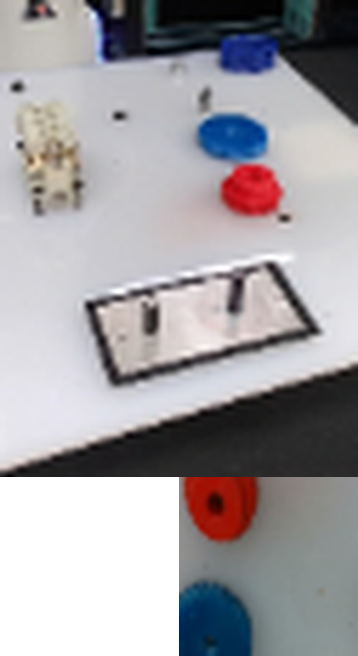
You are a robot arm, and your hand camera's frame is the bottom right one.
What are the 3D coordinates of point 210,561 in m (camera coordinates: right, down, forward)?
(-0.049, -0.004, 0.308)

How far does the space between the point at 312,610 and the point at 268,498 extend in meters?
0.097

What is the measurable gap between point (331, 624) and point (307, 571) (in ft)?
0.159

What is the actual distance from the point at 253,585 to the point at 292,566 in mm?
37

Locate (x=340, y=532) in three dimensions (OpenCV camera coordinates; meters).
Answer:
(0.055, -0.026, 0.277)

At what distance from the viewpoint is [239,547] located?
0.298 metres

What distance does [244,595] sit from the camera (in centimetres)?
30.9

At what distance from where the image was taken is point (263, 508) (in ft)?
0.932

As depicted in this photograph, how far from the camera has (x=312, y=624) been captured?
301mm

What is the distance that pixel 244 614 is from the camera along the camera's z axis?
310mm

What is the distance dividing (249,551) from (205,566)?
0.136 feet

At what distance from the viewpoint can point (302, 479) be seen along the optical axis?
10.76 inches

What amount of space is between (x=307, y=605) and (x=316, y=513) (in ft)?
0.249

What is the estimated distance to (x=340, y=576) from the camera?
0.935 feet

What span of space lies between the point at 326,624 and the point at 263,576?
6.5 centimetres

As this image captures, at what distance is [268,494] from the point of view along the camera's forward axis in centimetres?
28.1

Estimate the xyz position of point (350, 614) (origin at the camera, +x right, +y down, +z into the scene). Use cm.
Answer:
(6.7, 3.9, 29.1)

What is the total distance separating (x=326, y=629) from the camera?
0.299m
